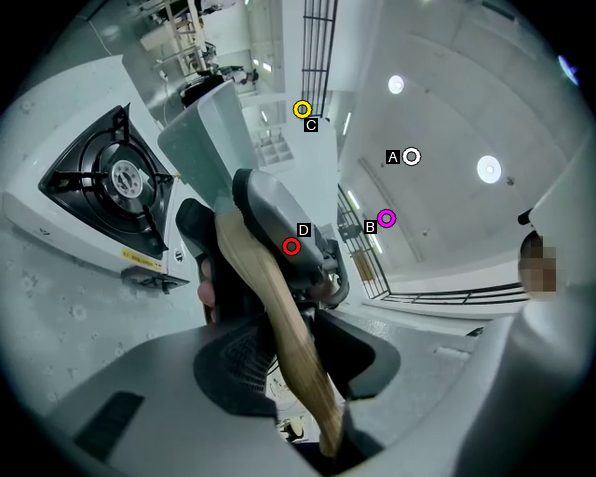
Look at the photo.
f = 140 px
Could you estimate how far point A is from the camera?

3.14 metres

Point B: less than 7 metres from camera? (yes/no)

yes

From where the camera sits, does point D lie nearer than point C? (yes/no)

yes

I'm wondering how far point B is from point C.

4.88 metres

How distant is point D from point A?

5.16 metres

